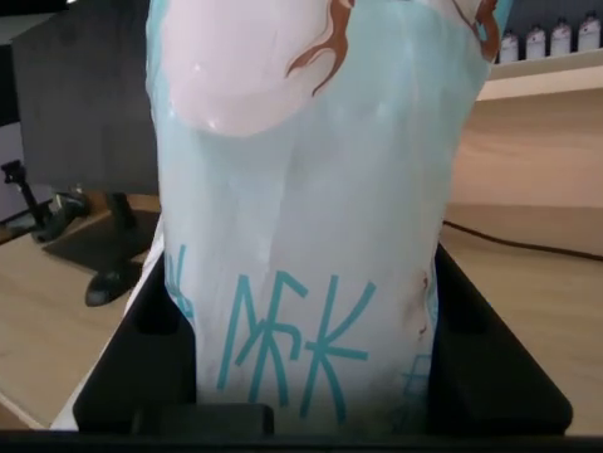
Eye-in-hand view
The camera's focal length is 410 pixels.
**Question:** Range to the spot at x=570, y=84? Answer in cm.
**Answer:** Maybe 40.9 cm.

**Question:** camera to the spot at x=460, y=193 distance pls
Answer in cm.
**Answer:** Around 54.7 cm.

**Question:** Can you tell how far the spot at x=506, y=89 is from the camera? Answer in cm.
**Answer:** The depth is 44.2 cm.

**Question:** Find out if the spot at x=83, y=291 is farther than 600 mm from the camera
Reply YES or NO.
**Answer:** NO.

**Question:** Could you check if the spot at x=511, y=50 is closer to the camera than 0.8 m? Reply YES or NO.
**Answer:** NO.

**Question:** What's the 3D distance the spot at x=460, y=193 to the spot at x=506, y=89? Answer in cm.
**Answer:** About 14.4 cm, straight-line.

